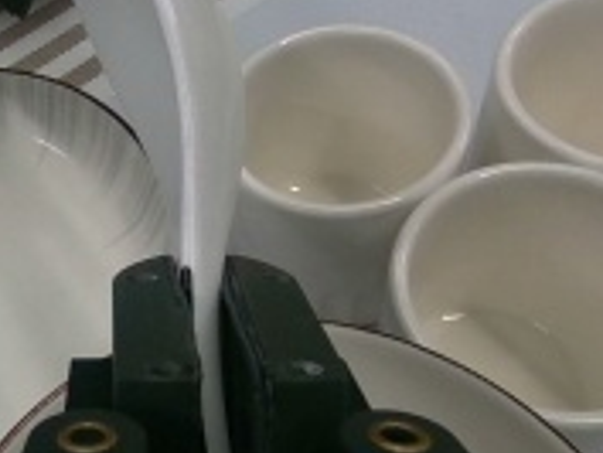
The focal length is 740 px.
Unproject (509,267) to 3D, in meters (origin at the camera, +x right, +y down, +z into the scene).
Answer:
(0.052, 0.011, 0.207)

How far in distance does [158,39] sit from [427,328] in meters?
0.132

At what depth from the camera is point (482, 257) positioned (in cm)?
20.4

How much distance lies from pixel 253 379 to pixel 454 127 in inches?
5.06

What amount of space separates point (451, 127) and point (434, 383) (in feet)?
0.245

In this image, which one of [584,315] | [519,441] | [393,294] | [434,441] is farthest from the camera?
[584,315]

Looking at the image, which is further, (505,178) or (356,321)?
(356,321)

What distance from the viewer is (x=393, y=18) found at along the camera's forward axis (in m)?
0.310

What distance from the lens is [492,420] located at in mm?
140

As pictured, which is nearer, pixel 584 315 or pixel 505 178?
pixel 505 178

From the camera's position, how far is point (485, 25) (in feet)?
1.002

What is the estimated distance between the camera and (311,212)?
0.177 metres

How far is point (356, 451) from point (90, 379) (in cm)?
3.1

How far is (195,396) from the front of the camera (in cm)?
7.4

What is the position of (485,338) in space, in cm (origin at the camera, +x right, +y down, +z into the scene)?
(5.1, 3.3, 22.6)

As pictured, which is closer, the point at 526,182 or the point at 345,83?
the point at 526,182

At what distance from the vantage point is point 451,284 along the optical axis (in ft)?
0.696

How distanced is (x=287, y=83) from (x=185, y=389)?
0.153 meters

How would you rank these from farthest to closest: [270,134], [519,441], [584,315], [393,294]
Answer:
[270,134]
[584,315]
[393,294]
[519,441]

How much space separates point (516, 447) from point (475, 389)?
0.012m

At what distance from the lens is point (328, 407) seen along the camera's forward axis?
0.074 m

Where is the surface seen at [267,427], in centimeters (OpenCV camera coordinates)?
(-0.3, 2.0, 7.3)

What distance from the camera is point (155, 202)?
0.220 metres
